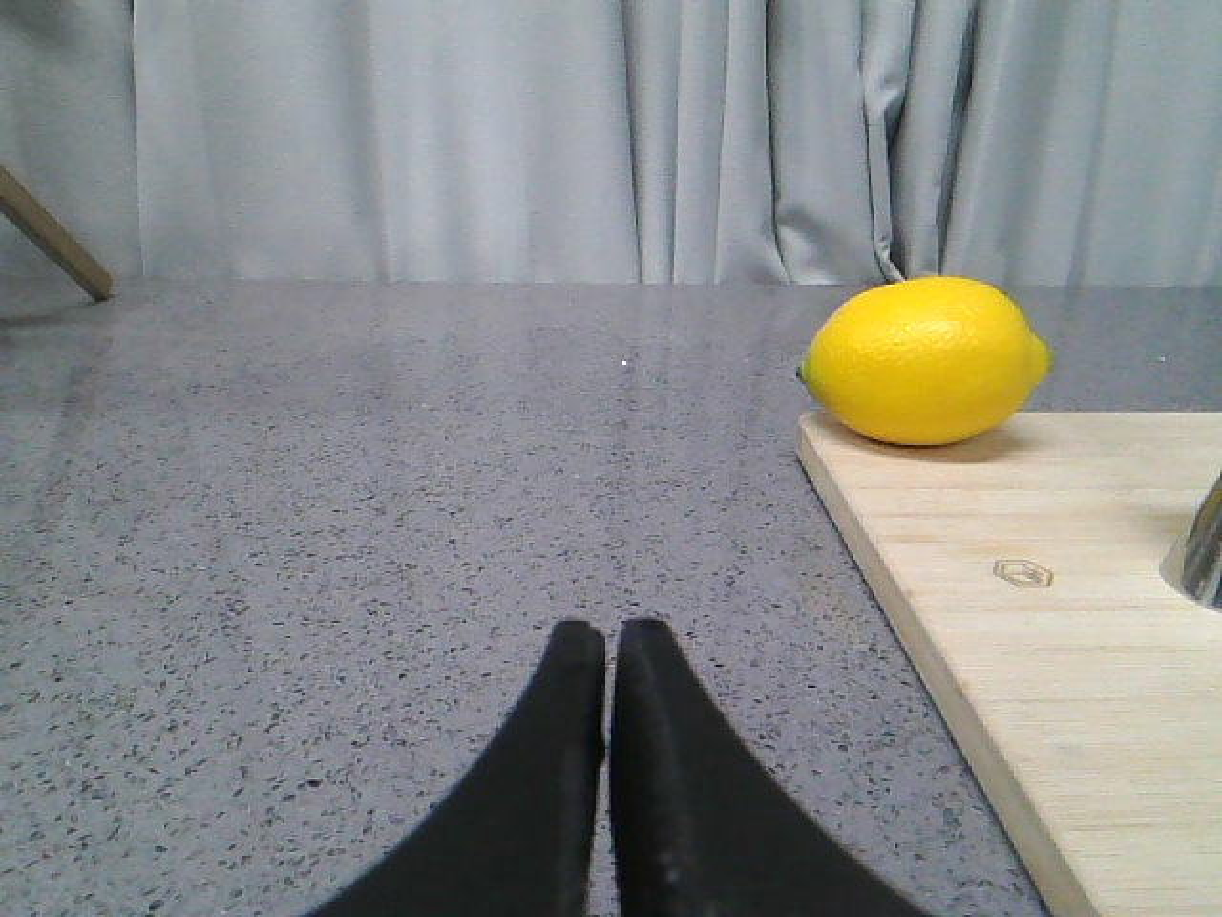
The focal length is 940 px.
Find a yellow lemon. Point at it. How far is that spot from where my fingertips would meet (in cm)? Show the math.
Where the fingertips would meet: pixel (608, 688), depth ≈ 11.6 cm
Yellow lemon: pixel (927, 360), depth ≈ 34.7 cm
Ahead = object depth - fingertip depth = 34.7 - 11.6 = 23.1 cm
Right of the fingertips ≈ 11.6 cm
Down from the fingertips ≈ -5.5 cm
Distance = sqrt(ahead^2 + right^2 + down^2) = sqrt(23.1^2 + 11.6^2 + (-5.5)^2) = 26.4 cm
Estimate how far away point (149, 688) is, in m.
0.263
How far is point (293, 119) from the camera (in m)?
0.671
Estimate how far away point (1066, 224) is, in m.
0.740
